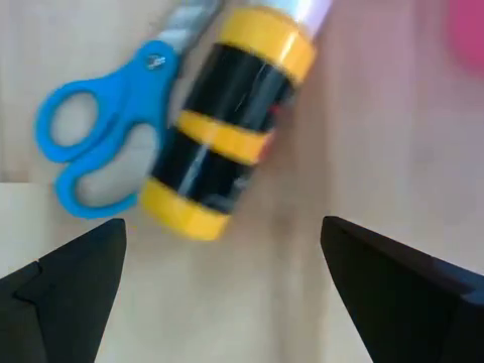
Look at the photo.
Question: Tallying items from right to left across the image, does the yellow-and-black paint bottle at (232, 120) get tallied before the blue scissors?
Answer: yes

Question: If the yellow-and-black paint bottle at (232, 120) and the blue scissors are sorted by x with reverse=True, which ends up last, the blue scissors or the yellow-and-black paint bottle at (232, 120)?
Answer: the blue scissors

